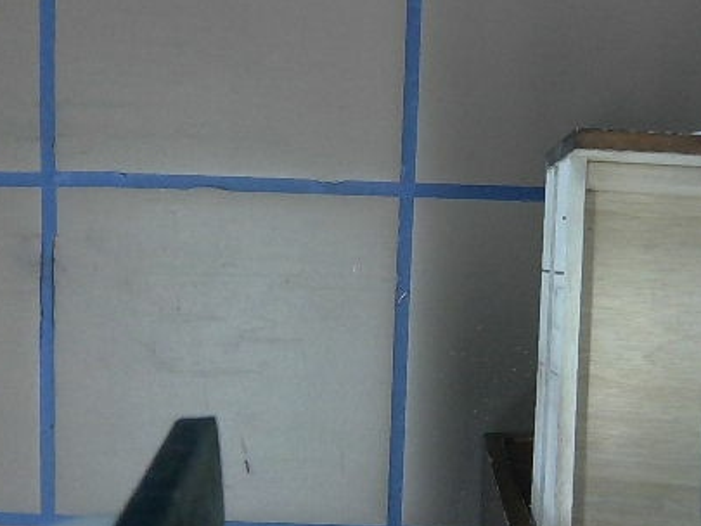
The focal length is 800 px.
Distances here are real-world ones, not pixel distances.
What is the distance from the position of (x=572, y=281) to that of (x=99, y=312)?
323mm

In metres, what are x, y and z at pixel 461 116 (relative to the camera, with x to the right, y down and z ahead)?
(0.074, -0.097, 0.528)

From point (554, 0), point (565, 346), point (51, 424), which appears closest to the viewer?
point (565, 346)

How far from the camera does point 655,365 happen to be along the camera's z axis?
0.41 meters

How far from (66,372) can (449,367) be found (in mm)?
258

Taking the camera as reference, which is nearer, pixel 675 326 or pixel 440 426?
pixel 675 326

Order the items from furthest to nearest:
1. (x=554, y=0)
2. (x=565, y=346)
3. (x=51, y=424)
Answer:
(x=51, y=424), (x=554, y=0), (x=565, y=346)

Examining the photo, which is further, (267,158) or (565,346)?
(267,158)

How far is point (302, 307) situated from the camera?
0.54 meters

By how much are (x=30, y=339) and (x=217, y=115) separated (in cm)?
19.7

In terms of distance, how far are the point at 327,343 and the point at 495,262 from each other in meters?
0.12

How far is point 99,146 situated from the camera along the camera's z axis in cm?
54.4

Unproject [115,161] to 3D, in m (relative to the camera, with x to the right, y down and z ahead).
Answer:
(-0.157, -0.068, 0.544)

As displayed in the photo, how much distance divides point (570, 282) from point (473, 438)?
0.20 m

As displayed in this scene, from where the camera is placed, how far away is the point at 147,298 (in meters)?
0.55

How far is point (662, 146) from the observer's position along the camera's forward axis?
0.35 metres

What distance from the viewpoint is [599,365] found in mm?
401

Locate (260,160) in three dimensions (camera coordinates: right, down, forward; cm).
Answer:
(-6.0, -6.9, 53.8)

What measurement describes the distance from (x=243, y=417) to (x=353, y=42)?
26.3 centimetres

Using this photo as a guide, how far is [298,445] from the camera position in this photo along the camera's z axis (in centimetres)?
55.0

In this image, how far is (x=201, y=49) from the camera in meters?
0.54

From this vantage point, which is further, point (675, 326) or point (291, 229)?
point (291, 229)

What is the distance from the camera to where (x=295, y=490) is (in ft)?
1.81
